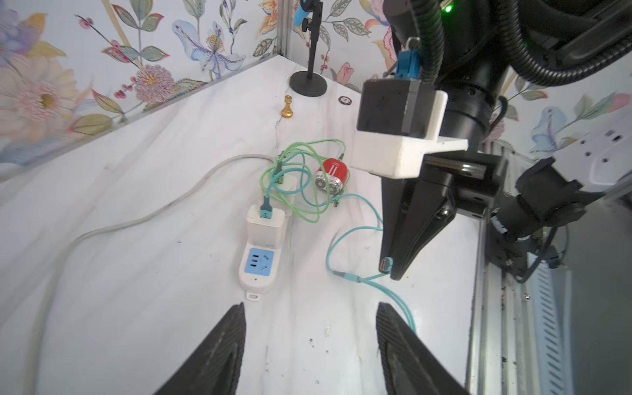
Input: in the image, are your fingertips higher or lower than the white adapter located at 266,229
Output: Lower
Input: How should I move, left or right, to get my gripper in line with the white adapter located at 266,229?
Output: Left
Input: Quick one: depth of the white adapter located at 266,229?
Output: 0.278 m
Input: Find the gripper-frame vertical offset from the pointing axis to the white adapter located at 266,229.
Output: Down 0.076 m
